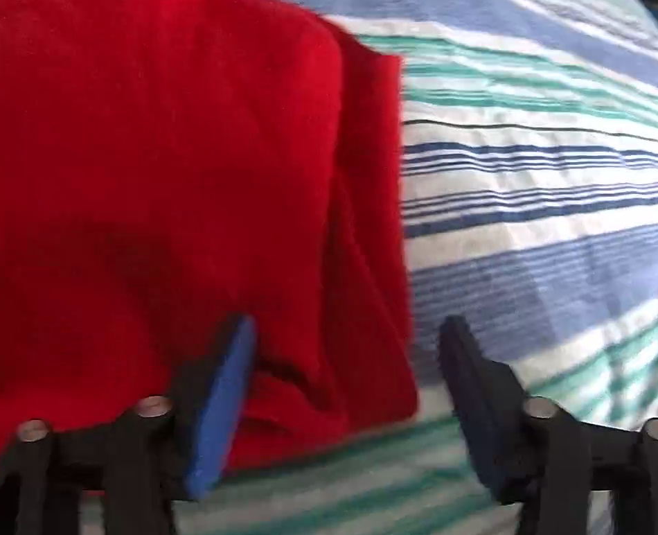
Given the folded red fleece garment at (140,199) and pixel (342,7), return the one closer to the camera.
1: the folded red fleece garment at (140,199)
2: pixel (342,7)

1

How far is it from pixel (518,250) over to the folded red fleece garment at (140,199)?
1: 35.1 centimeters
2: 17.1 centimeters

2

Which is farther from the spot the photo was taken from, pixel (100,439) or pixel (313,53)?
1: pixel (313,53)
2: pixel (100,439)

1

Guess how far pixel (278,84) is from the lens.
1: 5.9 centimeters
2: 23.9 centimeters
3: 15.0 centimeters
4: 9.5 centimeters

3

